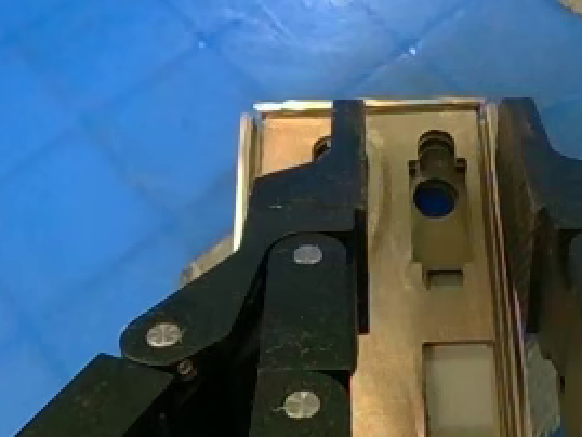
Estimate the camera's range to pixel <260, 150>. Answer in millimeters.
Pixel <260, 150> appears at a camera distance of 181 millimetres.
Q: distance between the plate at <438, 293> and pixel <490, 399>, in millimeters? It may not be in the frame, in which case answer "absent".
The distance of the plate at <438, 293> from pixel <490, 399> is about 19 millimetres.
